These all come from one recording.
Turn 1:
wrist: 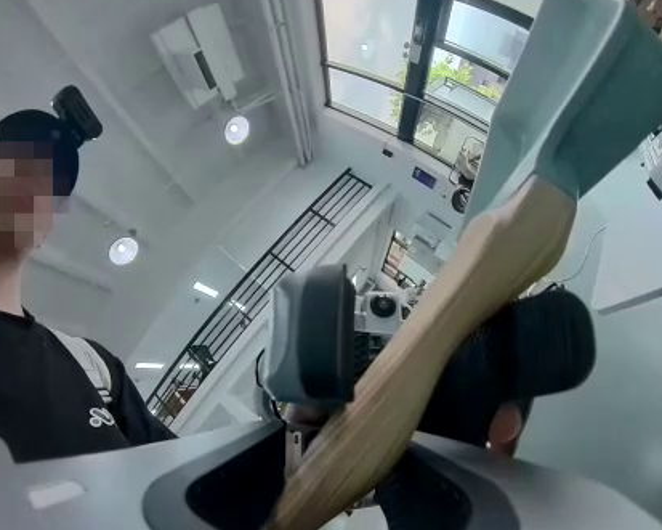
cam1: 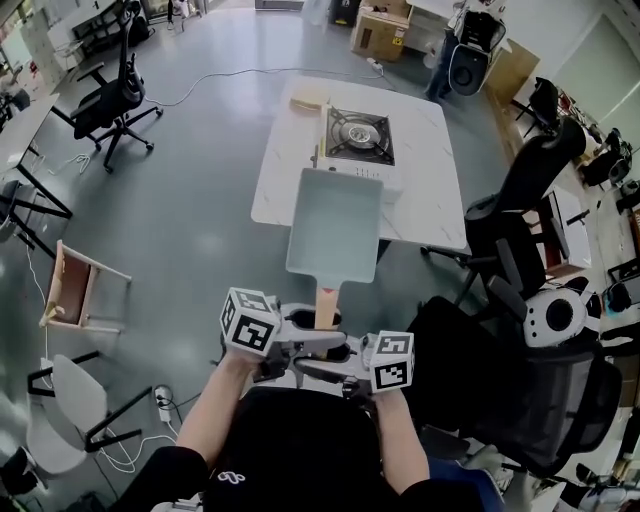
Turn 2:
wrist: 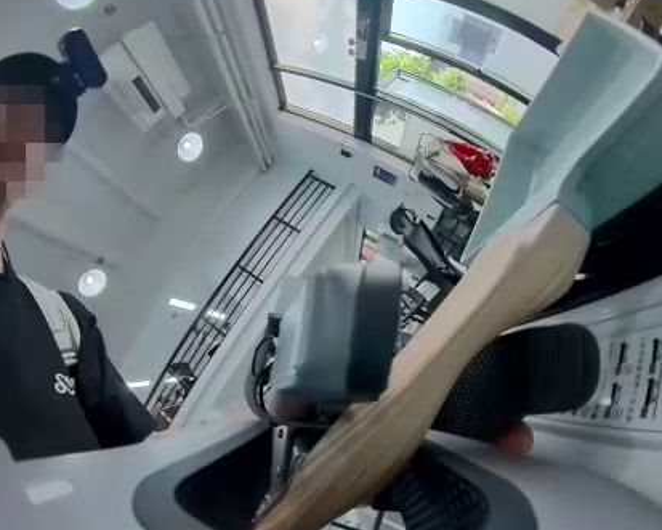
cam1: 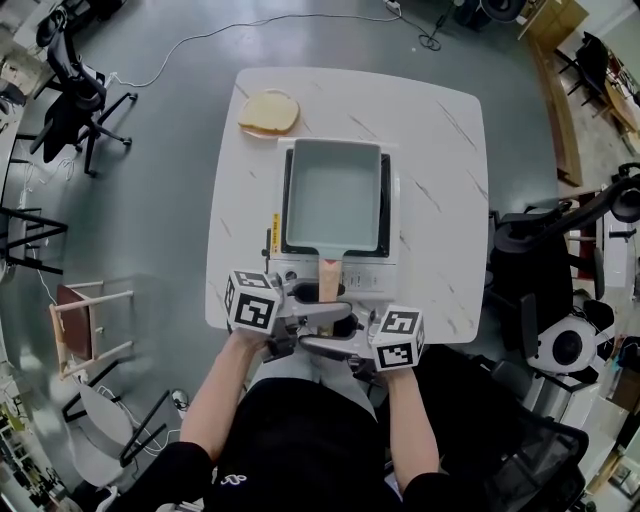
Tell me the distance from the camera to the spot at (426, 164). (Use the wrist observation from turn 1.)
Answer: 13.2 feet
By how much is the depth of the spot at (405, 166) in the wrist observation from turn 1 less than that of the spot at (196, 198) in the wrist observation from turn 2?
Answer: 3.5 feet
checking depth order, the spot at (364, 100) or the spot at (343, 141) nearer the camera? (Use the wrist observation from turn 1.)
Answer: the spot at (364, 100)
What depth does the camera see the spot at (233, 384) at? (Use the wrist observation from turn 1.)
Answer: 12.8 feet
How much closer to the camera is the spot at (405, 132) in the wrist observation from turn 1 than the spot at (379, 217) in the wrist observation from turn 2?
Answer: 4.6 feet
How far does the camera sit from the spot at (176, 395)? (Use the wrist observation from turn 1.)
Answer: 13.2 feet
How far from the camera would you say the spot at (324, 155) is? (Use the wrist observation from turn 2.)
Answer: 15.6 feet
